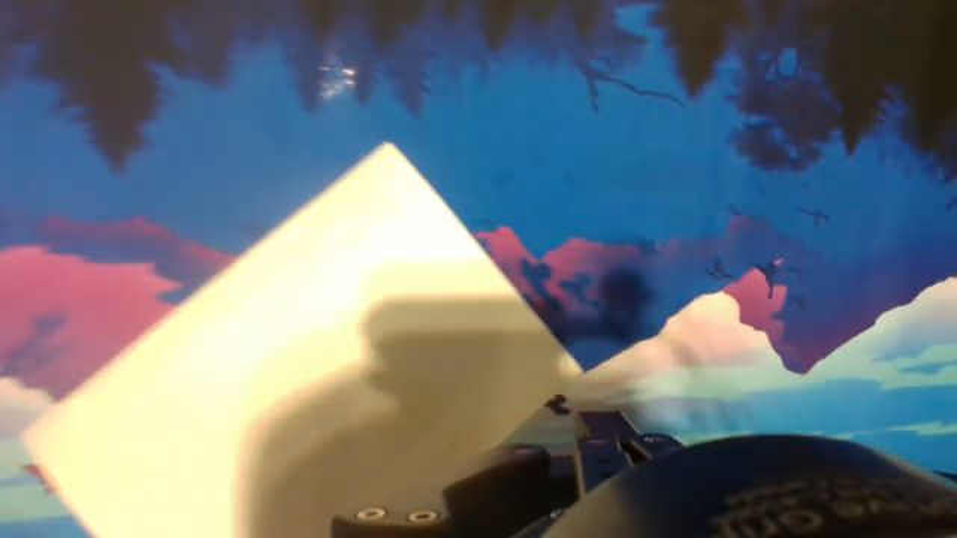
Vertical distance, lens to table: 0.335 m.
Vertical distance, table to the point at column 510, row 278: 0.000 m.
